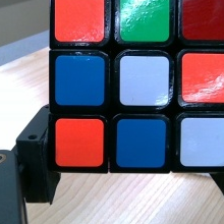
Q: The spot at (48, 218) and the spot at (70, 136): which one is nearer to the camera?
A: the spot at (70, 136)
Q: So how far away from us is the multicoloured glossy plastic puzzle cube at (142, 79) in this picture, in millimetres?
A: 76 millimetres
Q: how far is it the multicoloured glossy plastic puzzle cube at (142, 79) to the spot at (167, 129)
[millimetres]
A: 19 millimetres
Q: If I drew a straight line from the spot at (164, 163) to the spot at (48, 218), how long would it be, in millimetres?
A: 156 millimetres
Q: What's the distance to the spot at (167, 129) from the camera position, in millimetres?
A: 76 millimetres
